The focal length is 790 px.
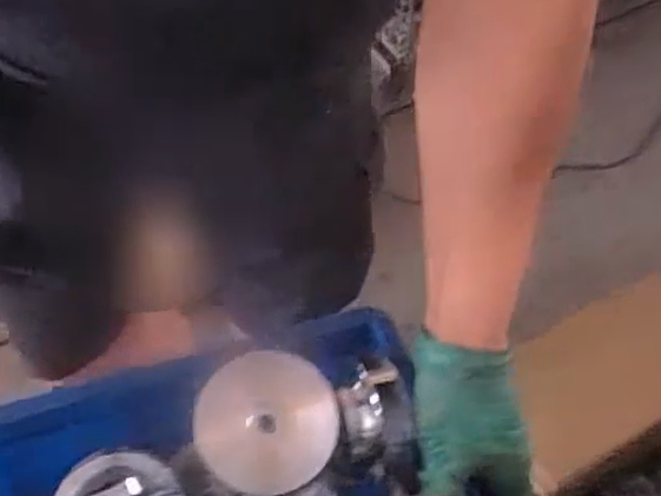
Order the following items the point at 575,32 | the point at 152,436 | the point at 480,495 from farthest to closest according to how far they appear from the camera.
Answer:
the point at 152,436
the point at 480,495
the point at 575,32

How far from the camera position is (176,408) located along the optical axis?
607mm

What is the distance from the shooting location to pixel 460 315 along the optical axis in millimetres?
494

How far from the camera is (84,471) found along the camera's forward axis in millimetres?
573

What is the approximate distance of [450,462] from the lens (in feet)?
1.63

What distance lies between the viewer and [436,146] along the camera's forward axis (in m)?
0.50

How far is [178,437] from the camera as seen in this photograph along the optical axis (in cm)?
59.6

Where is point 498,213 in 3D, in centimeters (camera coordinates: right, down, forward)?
(10.1, -2.0, 47.9)

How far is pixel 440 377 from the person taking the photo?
0.50 m

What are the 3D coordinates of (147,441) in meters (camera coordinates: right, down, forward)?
(-0.138, 0.146, 0.594)

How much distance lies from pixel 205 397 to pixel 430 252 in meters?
0.18

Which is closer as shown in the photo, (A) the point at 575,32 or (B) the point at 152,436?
(A) the point at 575,32

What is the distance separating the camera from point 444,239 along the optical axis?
0.51 metres

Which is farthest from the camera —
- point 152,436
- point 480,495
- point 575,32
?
point 152,436

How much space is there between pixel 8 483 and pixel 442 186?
36.9 centimetres

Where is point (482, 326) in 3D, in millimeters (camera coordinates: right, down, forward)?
(93, 49, 490)

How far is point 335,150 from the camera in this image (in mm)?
647

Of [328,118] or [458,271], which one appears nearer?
[458,271]

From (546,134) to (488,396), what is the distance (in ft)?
0.53

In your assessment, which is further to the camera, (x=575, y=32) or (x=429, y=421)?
(x=429, y=421)

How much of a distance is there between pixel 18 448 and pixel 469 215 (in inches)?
14.41

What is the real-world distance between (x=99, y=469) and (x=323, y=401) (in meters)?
0.18
